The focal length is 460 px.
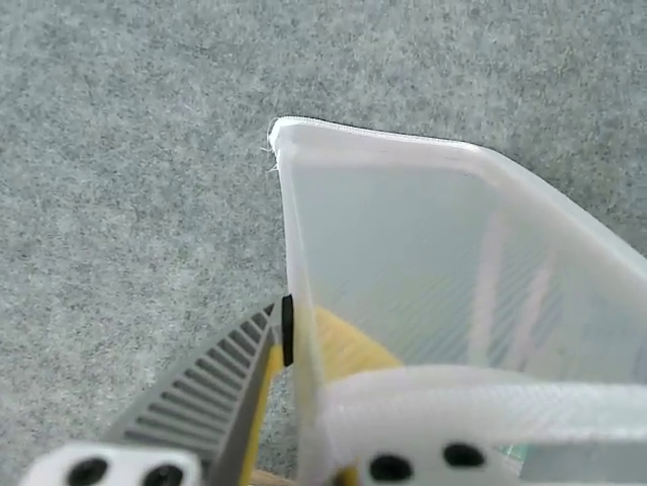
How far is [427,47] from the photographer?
0.26m

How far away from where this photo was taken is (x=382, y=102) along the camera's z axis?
0.26m

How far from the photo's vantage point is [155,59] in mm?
250

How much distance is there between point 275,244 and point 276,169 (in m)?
0.04

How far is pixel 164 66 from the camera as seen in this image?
9.86 inches

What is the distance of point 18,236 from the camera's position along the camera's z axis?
255 mm

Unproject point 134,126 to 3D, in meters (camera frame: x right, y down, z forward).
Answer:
(-0.098, -0.061, 0.253)

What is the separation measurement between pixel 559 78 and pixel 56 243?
30.4cm

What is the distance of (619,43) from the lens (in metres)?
0.27

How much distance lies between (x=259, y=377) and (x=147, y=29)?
22.9cm

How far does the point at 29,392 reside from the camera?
10.42 inches

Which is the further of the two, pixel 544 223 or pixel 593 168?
pixel 593 168

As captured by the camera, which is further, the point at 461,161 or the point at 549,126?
the point at 549,126

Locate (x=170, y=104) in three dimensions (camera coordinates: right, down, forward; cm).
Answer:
(-7.8, -7.3, 25.3)

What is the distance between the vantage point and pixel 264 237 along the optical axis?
0.27m

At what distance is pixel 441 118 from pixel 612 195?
0.389 ft

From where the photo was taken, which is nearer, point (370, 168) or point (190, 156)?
point (370, 168)
